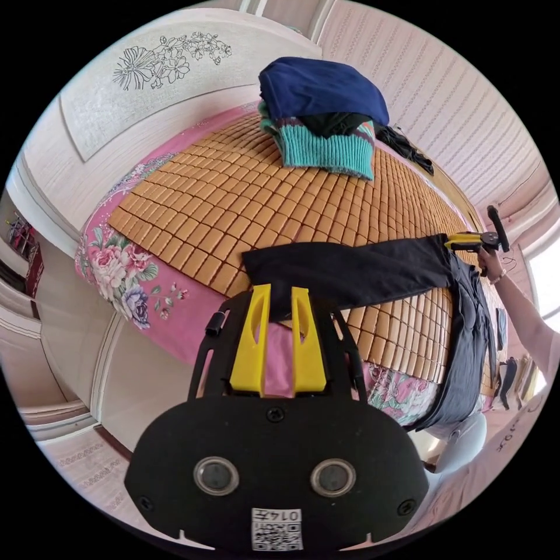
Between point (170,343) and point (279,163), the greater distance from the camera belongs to point (279,163).
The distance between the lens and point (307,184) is 0.328 m.
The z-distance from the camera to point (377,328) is 0.247 m.
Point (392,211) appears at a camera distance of 0.363 m.
